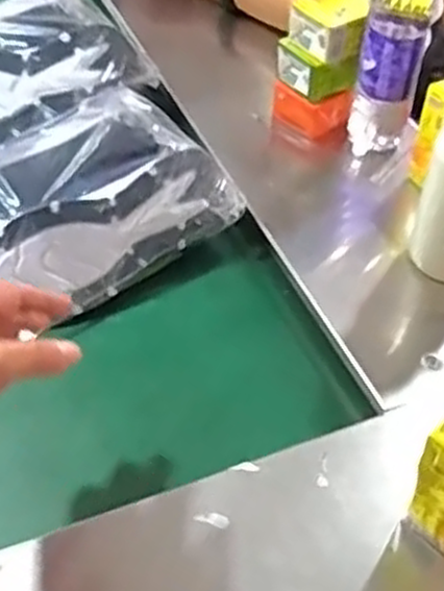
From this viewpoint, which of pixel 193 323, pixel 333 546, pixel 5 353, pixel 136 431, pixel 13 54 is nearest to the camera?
pixel 5 353

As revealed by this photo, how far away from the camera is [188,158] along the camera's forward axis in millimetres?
781

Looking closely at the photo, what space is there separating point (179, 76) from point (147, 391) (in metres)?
0.64

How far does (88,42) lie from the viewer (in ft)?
3.05

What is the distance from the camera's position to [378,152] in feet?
2.91

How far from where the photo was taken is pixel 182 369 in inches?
27.98

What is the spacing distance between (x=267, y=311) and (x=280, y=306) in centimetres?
1.4

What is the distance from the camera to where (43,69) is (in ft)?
3.04

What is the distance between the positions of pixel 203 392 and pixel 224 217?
19.0 cm

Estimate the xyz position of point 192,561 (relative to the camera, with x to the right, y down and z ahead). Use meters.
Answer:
(-0.021, 0.186, 0.557)

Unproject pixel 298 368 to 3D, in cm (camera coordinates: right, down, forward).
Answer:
(6.9, 6.6, 72.5)

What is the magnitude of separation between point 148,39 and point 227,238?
440 millimetres

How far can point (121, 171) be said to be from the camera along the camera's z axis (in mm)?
768

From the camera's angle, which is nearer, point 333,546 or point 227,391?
point 333,546

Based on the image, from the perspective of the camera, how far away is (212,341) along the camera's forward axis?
0.74 metres

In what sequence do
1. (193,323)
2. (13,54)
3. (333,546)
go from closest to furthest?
(333,546) → (193,323) → (13,54)

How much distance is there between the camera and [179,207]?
0.78 m

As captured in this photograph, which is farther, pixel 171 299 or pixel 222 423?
pixel 171 299

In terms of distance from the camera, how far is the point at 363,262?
1.03 m

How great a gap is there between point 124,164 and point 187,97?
465 millimetres

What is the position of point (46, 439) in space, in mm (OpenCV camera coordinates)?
(-137, 113, 640)

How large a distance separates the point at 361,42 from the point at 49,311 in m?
0.48

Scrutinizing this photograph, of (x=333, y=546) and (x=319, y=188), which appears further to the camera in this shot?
(x=319, y=188)
